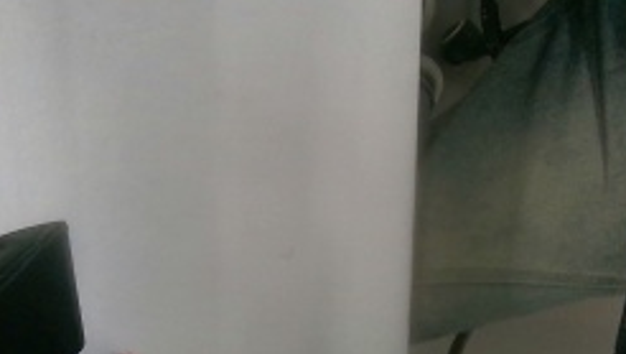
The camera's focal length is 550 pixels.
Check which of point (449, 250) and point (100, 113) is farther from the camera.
point (449, 250)

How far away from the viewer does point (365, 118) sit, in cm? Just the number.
25.3

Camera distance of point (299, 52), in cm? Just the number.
24.6

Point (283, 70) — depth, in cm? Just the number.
24.7

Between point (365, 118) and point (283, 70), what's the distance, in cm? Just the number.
4.2

